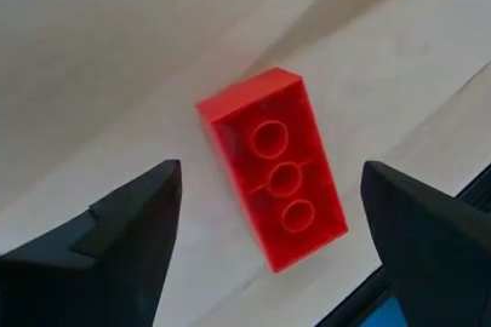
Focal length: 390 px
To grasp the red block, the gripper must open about 34 millimetres.
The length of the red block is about 68 millimetres.
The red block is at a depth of 127 millimetres.
